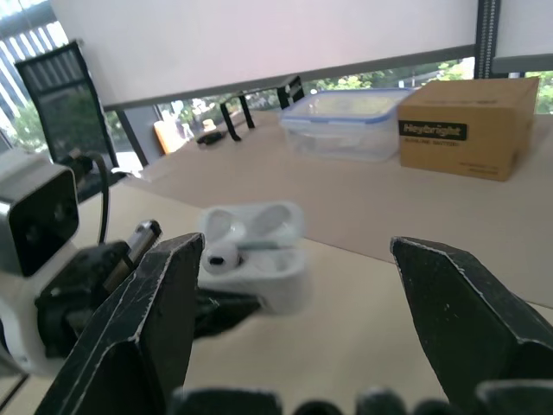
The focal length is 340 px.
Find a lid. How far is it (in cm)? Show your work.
Position in the image: (275, 224)
Endpoints: (200, 230), (303, 222)
Apparent size = √((303 − 200)² + (230 − 222)²) = 103 px
Actual size ≈ 5.2 cm
Distance = focal length × actual size ÷ apparent size = 340 × 5.2 ÷ 103 = 17.2 cm
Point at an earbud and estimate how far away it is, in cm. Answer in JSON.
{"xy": [219, 257], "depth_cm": 15.7}
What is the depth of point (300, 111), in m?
0.57
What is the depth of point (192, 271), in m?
0.09
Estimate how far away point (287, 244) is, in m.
0.16
